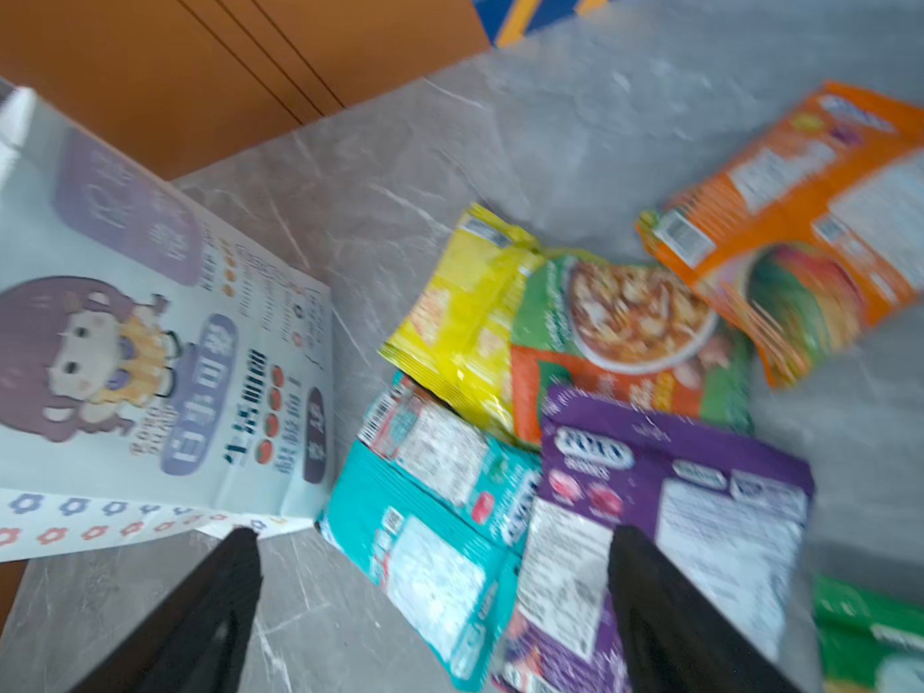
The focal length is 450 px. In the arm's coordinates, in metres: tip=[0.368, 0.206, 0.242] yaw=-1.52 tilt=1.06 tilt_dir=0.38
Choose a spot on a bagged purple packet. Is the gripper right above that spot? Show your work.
Bagged purple packet: pixel (653, 470)
Spot straight below the gripper: (617, 552)
Error right in the image ≈ 0.033 m
Error up in the image ≈ 0.035 m
Image right, in the arm's axes = (cos(yaw), sin(yaw)) = (cos(-1.52), sin(-1.52)) = (0.051, -0.999)
Image up, in the arm's axes = (-sin(yaw), cos(yaw)) = (0.999, 0.051)
Move = error right · image right + error up · image up = 0.033 · (0.051, -0.999) + 0.035 · (0.999, 0.051) = (0.037, -0.031) m
New position = tip + move = (0.368, 0.206) + (0.037, -0.031) = (0.405, 0.175) m
Distance to move = √(0.037² + (-0.031)²) = 0.048 m
Lined up (within 0.02 m)? 0.048 ≥ 0.02, so no
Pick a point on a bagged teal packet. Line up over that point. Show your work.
Bagged teal packet: pixel (444, 574)
Spot straight below the gripper: (617, 552)
Error right in the image ≈ -0.097 m
Error up in the image ≈ -0.009 m
Image right, in the arm's axes = (cos(yaw), sin(yaw)) = (cos(-1.52), sin(-1.52)) = (0.051, -0.999)
Image up, in the arm's axes = (-sin(yaw), cos(yaw)) = (0.999, 0.051)
Move = error right · image right + error up · image up = -0.097 · (0.051, -0.999) + (-0.009) · (0.999, 0.051) = (-0.014, 0.096) m
New position = tip + move = (0.368, 0.206) + (-0.014, 0.096) = (0.354, 0.302) m
Distance to move = √((-0.014)² + 0.096²) = 0.097 m
Lined up before moving (within 0.02 m)? 0.097 ≥ 0.02, so no
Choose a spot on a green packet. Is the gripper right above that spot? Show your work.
Green packet: pixel (902, 654)
Spot straight below the gripper: (617, 552)
Error right in the image ≈ 0.110 m
Error up in the image ≈ -0.037 m
Image right, in the arm's axes = (cos(yaw), sin(yaw)) = (cos(-1.52), sin(-1.52)) = (0.051, -0.999)
Image up, in the arm's axes = (-sin(yaw), cos(yaw)) = (0.999, 0.051)
Move = error right · image right + error up · image up = 0.110 · (0.051, -0.999) + (-0.037) · (0.999, 0.051) = (-0.031, -0.112) m
New position = tip + move = (0.368, 0.206) + (-0.031, -0.112) = (0.337, 0.094) m
Distance to move = √((-0.031)² + (-0.112)²) = 0.116 m
Lined up (within 0.02 m)? 0.116 ≥ 0.02, so no
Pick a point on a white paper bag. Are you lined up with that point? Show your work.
White paper bag: pixel (80, 376)
Spot straight below the gripper: (617, 552)
Error right in the image ≈ -0.196 m
Error up in the image ≈ 0.073 m
Image right, in the arm's axes = (cos(yaw), sin(yaw)) = (cos(-1.52), sin(-1.52)) = (0.051, -0.999)
Image up, in the arm's axes = (-sin(yaw), cos(yaw)) = (0.999, 0.051)
Move = error right · image right + error up · image up = -0.196 · (0.051, -0.999) + 0.073 · (0.999, 0.051) = (0.063, 0.200) m
New position = tip + move = (0.368, 0.206) + (0.063, 0.200) = (0.431, 0.406) m
Distance to move = √(0.063² + 0.200²) = 0.210 m
Lined up (within 0.02 m)? 0.210 ≥ 0.02, so no
